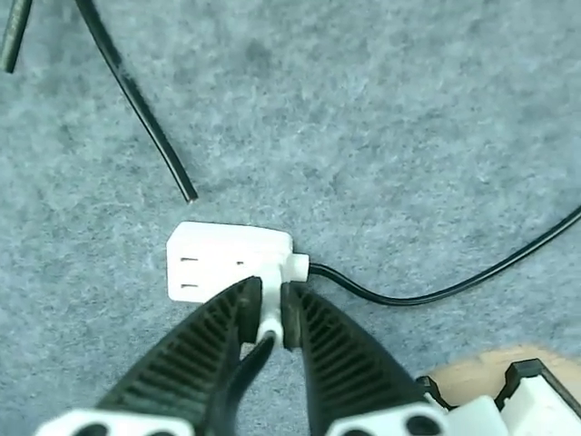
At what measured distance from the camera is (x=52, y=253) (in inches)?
7.03

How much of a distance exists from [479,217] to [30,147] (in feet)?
0.596

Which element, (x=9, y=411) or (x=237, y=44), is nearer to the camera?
(x=237, y=44)

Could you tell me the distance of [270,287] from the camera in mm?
140

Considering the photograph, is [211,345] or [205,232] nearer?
[211,345]

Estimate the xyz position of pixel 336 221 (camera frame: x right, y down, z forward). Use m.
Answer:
(0.015, 0.001, 0.171)

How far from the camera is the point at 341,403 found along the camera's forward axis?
0.081m

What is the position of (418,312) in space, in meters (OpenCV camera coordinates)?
(0.054, 0.043, 0.187)

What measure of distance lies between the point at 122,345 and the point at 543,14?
0.726ft

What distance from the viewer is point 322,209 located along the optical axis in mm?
169

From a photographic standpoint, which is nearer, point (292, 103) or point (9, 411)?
point (292, 103)

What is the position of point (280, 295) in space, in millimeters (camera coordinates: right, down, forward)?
(-7, 25, 132)

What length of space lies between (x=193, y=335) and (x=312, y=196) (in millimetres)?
82

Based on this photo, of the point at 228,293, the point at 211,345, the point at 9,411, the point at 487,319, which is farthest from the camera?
the point at 9,411

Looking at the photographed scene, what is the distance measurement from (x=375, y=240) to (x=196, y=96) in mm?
91

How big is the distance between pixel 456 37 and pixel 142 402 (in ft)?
0.470

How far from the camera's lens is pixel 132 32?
0.143 meters

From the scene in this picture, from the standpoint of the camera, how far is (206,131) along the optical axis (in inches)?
6.15

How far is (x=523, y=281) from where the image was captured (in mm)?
181

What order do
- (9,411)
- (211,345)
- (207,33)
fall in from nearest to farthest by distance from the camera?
(211,345) < (207,33) < (9,411)

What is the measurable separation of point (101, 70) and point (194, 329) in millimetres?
104

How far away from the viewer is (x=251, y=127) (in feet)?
0.510

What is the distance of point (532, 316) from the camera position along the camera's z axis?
0.619 ft
